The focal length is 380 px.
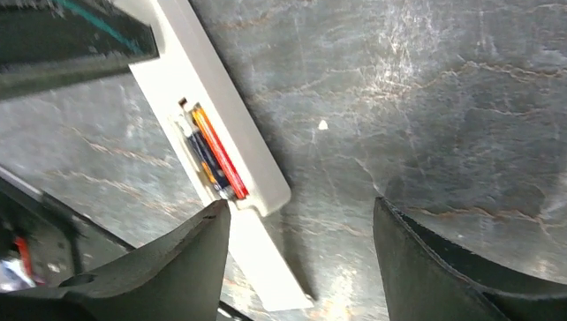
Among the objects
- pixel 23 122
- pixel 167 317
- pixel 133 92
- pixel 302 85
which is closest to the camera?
pixel 167 317

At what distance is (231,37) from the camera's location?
0.168 m

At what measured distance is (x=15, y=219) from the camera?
12.94 inches

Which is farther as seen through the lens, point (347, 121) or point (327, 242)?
point (327, 242)

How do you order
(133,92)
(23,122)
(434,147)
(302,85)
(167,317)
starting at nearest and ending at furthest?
(167,317)
(434,147)
(302,85)
(133,92)
(23,122)

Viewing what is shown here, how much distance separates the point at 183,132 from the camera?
0.570 ft

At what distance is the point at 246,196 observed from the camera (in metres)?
0.165

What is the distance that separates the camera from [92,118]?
0.805 ft

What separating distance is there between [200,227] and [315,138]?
0.219 feet

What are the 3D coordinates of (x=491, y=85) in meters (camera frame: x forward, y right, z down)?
(0.117, 0.066, -0.024)

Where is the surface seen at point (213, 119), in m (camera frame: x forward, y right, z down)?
(0.160, -0.029, -0.017)

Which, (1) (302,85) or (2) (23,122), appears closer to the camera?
(1) (302,85)

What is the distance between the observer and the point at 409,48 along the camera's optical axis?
0.128 m

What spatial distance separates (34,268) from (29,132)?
128 mm

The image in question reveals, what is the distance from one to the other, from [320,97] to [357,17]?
33 mm

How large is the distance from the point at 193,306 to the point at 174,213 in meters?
0.134

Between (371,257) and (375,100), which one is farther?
(371,257)

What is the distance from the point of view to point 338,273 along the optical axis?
17.2 centimetres

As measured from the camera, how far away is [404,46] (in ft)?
0.421

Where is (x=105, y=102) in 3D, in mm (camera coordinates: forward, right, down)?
(233, -105, -34)

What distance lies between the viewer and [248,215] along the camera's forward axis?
0.543 feet

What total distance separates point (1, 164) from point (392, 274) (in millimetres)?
364

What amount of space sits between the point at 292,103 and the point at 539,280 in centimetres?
11.1
